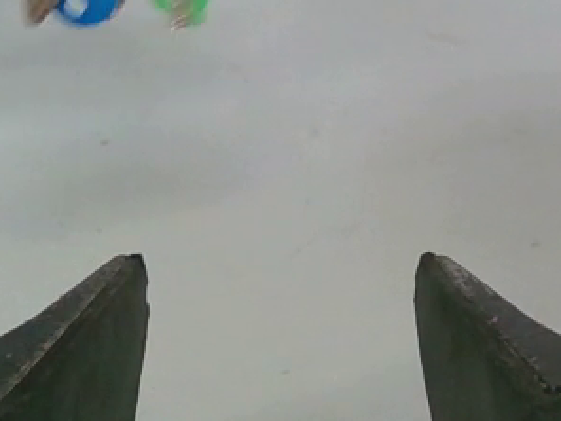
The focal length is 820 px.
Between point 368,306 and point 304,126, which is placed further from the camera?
point 304,126

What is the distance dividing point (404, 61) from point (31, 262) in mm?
317

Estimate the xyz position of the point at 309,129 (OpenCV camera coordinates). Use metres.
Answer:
(0.019, -0.054, 0.538)

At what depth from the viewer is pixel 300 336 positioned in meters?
0.433

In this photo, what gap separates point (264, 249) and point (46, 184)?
0.424ft

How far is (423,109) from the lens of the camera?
1.889ft

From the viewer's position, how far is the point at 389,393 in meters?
0.423

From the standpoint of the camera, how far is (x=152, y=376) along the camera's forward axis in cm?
40.2

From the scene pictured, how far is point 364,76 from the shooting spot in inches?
23.04

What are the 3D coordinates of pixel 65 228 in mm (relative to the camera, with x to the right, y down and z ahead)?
(-118, 9, 447)

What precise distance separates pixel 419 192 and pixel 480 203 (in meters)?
0.041

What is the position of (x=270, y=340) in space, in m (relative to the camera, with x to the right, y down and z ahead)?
(-0.005, 0.067, 0.428)

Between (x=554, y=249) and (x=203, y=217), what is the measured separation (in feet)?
0.726

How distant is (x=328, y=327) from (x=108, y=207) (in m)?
0.140

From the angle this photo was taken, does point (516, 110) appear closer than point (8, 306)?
No

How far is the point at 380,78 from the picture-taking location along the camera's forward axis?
0.587m

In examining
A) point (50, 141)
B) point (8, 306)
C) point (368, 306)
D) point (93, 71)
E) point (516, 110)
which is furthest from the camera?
point (516, 110)

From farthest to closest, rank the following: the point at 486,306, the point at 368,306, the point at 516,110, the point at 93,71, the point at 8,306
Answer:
the point at 516,110, the point at 93,71, the point at 368,306, the point at 8,306, the point at 486,306

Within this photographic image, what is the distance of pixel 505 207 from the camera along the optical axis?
20.77 inches

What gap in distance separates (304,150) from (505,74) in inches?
7.78

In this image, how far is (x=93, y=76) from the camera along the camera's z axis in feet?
1.734

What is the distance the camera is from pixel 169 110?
52.2cm

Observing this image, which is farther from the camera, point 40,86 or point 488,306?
point 40,86
